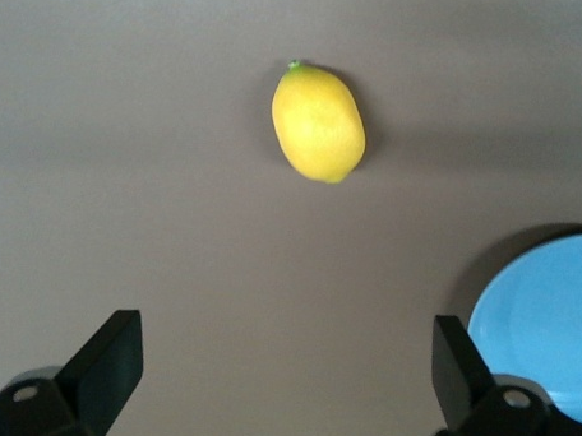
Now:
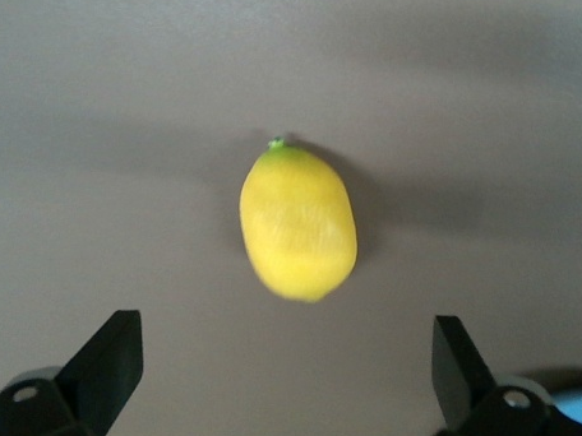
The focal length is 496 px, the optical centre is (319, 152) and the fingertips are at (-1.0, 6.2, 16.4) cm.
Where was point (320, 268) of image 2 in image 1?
[338, 151]
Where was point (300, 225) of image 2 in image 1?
[319, 117]
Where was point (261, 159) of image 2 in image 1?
[284, 77]
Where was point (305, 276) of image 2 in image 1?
[326, 158]
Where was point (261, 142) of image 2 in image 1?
[282, 67]
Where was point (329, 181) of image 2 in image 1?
[337, 84]
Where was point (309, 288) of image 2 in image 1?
[330, 169]
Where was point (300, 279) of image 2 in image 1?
[322, 162]
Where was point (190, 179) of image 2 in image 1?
[231, 105]
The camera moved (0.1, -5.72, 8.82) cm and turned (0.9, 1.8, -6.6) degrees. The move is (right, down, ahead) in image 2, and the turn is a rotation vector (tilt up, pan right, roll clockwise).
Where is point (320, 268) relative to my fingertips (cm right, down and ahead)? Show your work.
Match in image 1: (338, 151)
Lens distortion: small
Without the rotation = (338, 151) rotated by (-0.9, -1.8, 6.6) degrees = (322, 160)
Shift in y = 160 − 268 = -108 px
Pixels from centre = 160 − 152 = 8 px
Depth = (focal length × move down − pixels from centre × move ahead) / shift = (496 × (-5.72) − 8 × 8.82) / (-108) = (-2837.12 − 70.56) / (-108) = -2907.68 / (-108) = 26.9 cm
Right of the camera = (x − centre x) × depth / focal length = (320 − 319) × 26.9 / 496 = 0.1 cm
Down from the camera = (y − centre y) × depth / focal length = (268 − 152) × 26.9 / 496 = 6.3 cm
Offset = (right, down, depth) − fingertips = (0.1, 6.3, 26.9) − (-1.0, 6.2, 16.4) = (1.1, 0.1, 10.5) cm
Is that point where the fingertips would close? no
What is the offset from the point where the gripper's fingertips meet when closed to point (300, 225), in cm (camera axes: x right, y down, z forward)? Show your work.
Match in image 1: (319, 117)
Lens distortion: small
Without the rotation = (319, 117) rotated by (-0.9, -1.8, 6.6) degrees = (307, 124)
Shift in y = 124 − 225 = -101 px
Pixels from centre = 124 − 152 = -28 px
Depth = (focal length × move down − pixels from centre × move ahead) / shift = (496 × (-5.72) − (-28) × 8.82) / (-101) = (-2837.12 − (-246.96)) / (-101) = -2590.16 / (-101) = 25.6 cm
Right of the camera = (x − centre x) × depth / focal length = (300 − 319) × 25.6 / 496 = -1.0 cm
Down from the camera = (y − centre y) × depth / focal length = (225 − 152) × 25.6 / 496 = 3.8 cm
Offset = (right, down, depth) − fingertips = (-1.0, 3.8, 25.6) − (-1.0, 6.2, 16.4) = (0.0, -2.4, 9.2) cm
Is that point where the fingertips would close? no
